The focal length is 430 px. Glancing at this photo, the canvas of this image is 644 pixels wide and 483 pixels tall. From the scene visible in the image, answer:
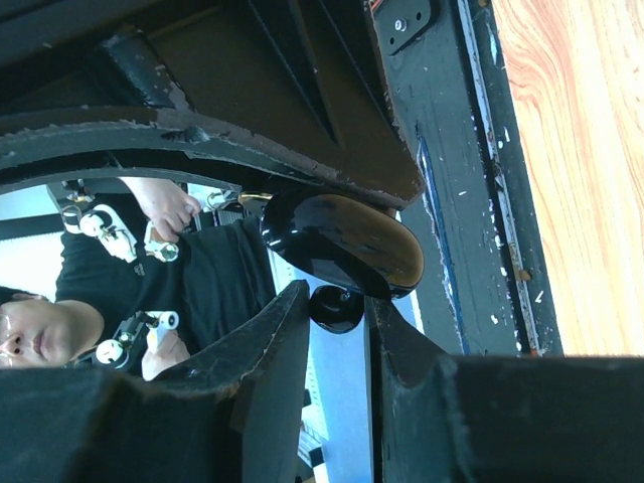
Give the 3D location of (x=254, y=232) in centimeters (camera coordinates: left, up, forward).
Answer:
(17.5, 2.3, 115.0)

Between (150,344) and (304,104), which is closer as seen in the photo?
(304,104)

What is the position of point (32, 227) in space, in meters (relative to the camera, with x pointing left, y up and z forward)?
(2.130, 0.102, 3.334)

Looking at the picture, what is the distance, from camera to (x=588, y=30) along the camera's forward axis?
0.233 metres

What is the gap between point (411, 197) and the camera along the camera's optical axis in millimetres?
135

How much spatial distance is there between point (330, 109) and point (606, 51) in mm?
204

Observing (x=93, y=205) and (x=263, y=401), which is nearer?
(x=263, y=401)

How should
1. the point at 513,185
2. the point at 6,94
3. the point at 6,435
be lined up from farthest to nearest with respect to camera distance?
the point at 513,185, the point at 6,94, the point at 6,435

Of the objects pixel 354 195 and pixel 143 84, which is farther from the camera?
pixel 354 195

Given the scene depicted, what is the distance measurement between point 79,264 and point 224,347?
43.43 inches

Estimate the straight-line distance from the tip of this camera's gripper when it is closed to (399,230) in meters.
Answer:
0.044

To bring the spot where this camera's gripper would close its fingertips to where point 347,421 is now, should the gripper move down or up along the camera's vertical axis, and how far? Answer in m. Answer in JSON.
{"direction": "down", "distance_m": 0.252}

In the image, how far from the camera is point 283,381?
0.101 metres

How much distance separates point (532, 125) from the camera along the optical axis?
0.277 metres

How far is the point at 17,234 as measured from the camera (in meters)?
3.288

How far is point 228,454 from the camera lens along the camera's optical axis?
0.207 ft

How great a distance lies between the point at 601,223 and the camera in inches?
9.69

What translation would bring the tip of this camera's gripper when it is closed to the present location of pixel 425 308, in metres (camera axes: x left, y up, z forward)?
(-0.096, -0.048, 0.269)

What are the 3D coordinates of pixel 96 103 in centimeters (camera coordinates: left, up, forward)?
(4.3, 2.7, 8.6)

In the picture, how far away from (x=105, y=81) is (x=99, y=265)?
108.5 centimetres

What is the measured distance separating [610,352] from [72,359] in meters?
1.026

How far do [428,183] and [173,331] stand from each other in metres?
0.837

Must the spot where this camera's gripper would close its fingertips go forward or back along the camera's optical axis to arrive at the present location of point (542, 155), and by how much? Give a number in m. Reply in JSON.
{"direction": "forward", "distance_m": 0.124}

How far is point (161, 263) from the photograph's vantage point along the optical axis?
1.093m

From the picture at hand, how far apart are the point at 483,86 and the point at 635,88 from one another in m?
0.118

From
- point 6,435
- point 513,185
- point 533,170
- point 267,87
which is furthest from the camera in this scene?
point 513,185

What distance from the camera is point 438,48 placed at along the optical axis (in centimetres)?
34.4
